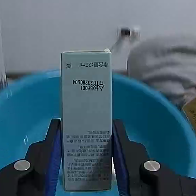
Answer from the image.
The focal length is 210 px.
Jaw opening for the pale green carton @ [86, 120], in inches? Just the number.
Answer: 1.0
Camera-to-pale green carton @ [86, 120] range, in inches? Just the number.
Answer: 4.2
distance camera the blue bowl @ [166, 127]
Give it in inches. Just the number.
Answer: 14.4
